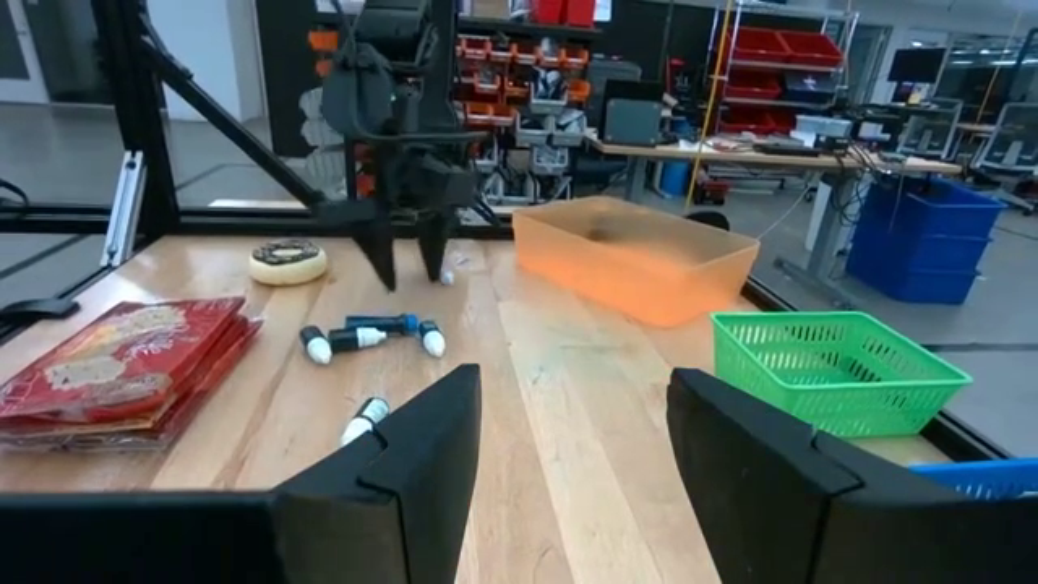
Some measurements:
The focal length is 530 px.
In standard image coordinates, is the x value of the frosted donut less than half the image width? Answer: yes
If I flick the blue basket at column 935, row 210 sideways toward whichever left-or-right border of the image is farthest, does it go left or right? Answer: left
